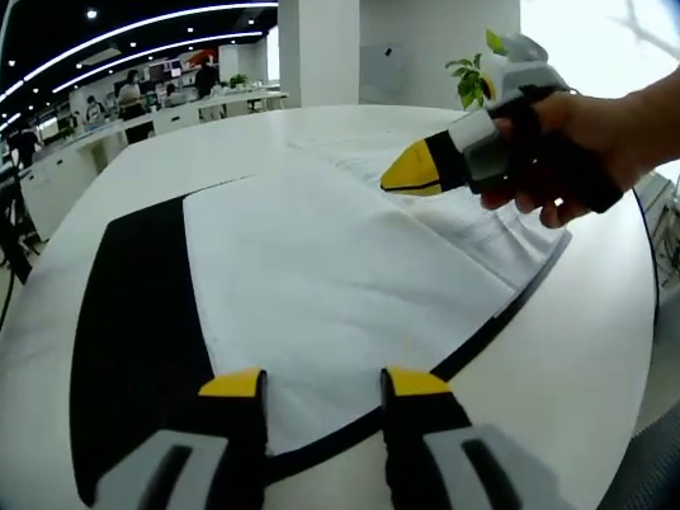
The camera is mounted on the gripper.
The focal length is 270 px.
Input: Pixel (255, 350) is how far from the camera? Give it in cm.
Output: 13.2 centimeters
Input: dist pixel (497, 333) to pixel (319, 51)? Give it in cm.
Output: 297.7 centimeters
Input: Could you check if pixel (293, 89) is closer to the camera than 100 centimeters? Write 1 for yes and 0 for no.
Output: 0
